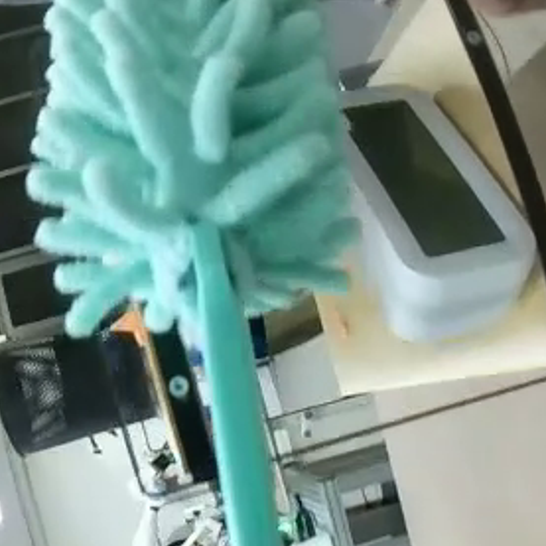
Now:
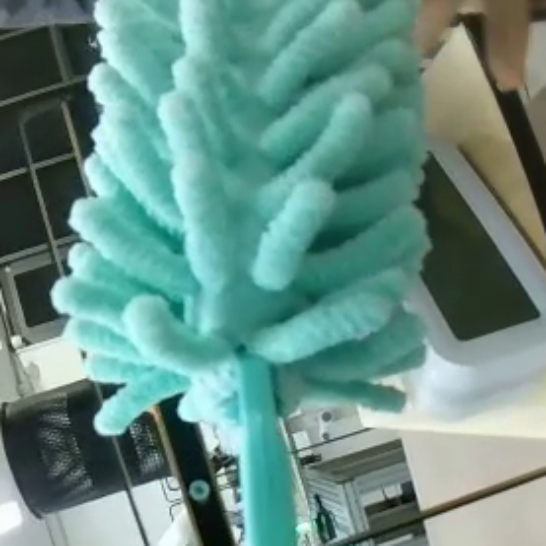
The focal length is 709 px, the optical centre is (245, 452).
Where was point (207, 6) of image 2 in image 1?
out of view
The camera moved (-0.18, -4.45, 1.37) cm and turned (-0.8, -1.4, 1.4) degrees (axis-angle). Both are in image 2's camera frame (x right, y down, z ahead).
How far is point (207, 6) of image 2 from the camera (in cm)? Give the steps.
In image 1: out of view, so can't triangulate
Depth by eye ≈ 13.0 cm
